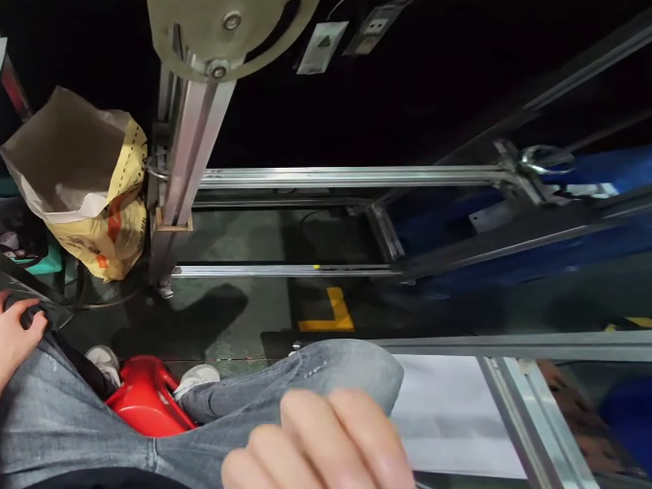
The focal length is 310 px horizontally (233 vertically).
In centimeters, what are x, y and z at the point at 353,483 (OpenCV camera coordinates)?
(1.3, 11.7, 13.0)

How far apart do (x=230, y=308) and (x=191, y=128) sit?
909mm

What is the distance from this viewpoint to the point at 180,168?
1.218 feet

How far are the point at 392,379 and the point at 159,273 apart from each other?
0.55m

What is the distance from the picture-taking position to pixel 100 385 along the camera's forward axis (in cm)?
49.0

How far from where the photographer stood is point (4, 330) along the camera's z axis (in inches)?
9.65

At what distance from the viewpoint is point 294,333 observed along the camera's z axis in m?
1.18

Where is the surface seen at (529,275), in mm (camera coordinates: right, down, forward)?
(586, 153, 1585)

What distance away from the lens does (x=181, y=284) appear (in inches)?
40.85

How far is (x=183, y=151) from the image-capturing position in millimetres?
343

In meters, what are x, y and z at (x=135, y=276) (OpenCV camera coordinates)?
(-0.579, 0.138, 0.961)

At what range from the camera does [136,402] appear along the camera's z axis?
16.86 inches

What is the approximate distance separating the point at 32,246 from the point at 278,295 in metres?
0.87

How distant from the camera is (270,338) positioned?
3.686 ft

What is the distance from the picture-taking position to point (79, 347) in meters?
0.80

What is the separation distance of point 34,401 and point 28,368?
57mm
